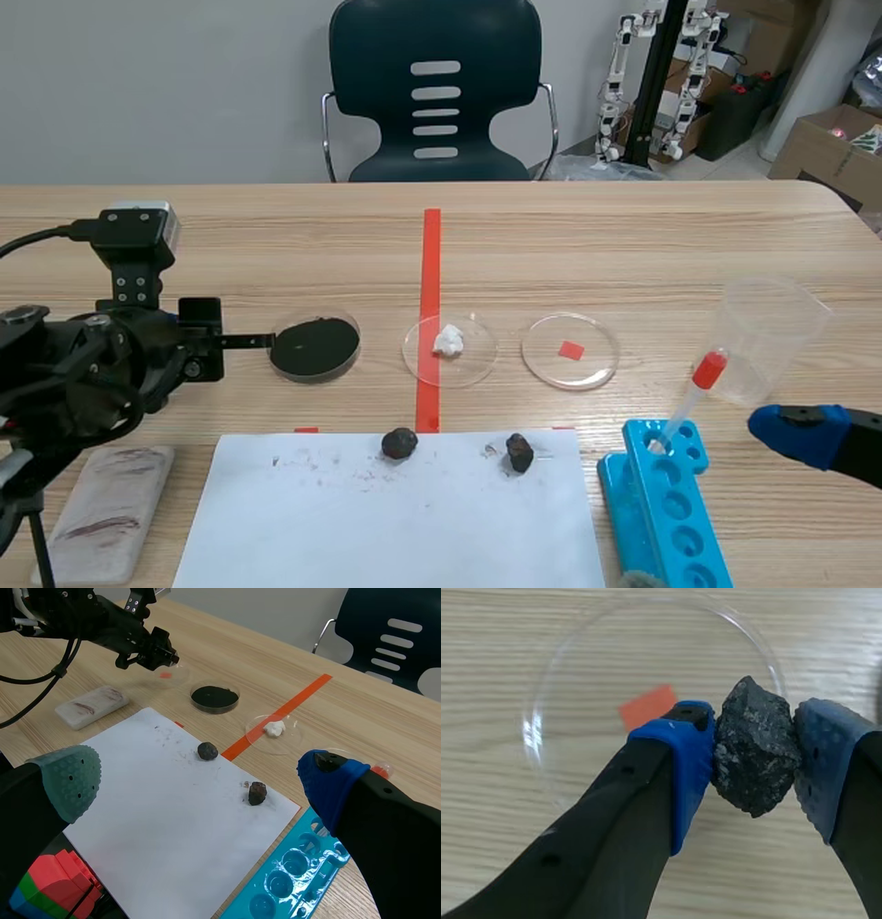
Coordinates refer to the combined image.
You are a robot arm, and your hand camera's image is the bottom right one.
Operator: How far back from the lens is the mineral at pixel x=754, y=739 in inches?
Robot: Looks like 4.9in.
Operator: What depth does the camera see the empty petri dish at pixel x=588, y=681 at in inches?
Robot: It's roughly 7.3in from the lens.
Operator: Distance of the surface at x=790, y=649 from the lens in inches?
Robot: About 6.9in.
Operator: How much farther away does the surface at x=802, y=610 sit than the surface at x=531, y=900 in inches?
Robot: Around 4.3in deeper.
